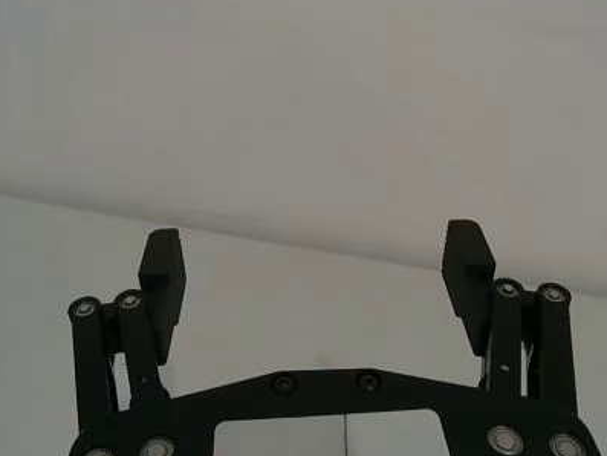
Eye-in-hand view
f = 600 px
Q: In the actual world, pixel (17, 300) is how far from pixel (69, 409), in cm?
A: About 10.5 cm.
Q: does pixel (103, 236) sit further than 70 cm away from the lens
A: No
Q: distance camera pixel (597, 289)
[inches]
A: It's about 18.6 in away.
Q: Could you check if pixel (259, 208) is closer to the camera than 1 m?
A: Yes
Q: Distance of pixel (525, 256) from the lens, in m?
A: Roughly 0.468 m.
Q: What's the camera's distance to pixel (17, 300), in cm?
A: Roughly 40.4 cm.
